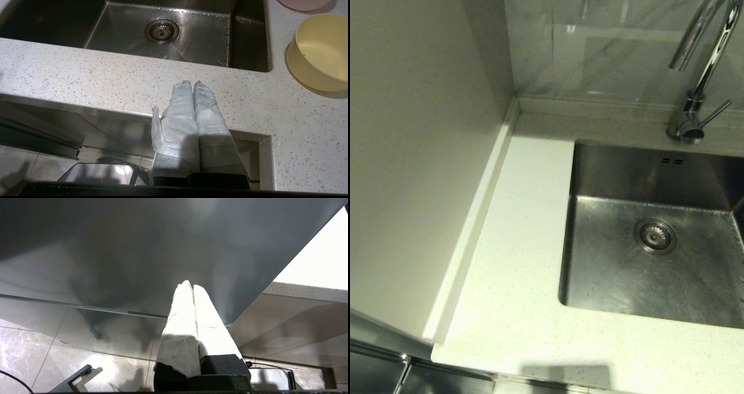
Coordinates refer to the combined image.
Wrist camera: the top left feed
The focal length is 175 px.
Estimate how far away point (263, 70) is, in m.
0.299
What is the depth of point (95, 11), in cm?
60.5
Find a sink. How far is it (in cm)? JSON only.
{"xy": [190, 41], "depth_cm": 58.7}
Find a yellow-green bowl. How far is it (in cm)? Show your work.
Position in the image: (317, 51)
Edge pixels: (316, 14), (316, 91)
Size in pixels = 91 − 14 = 77 px
True size ≈ 11.4 cm
Depth = focal length × true size ÷ size in pixels = 175 × 11.4 ÷ 77 = 25.9 cm
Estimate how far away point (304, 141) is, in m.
0.217
